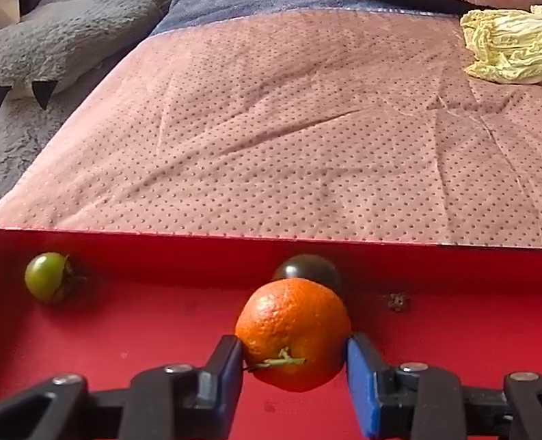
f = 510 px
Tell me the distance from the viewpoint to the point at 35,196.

Approximately 0.32 m.

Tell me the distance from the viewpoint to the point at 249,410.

Approximately 0.21 m.

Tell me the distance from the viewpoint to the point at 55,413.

Approximately 0.08 m.

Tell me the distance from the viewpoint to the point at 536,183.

Approximately 0.32 m.

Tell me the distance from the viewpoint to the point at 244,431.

Approximately 0.21 m.

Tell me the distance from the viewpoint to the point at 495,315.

Approximately 0.25 m.

